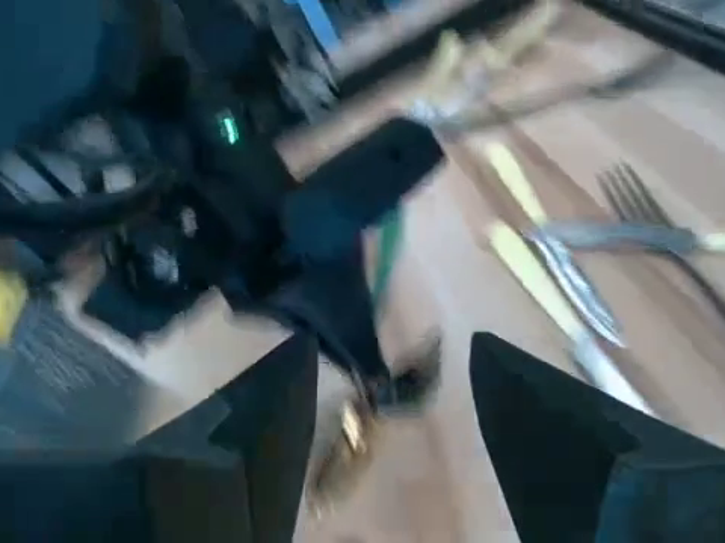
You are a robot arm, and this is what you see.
Which is the far one, pixel column 630, row 303 or pixel column 319, row 116? Pixel column 319, row 116.
Is pixel column 278, row 513 nearer to the point the photo was taken from than pixel column 635, row 141? Yep.
In this picture, how far from the camera is pixel column 293, row 281 (millimeters)? 211 millimeters.
Which is further off, pixel column 488, row 317 or pixel column 482, row 341? Pixel column 488, row 317.
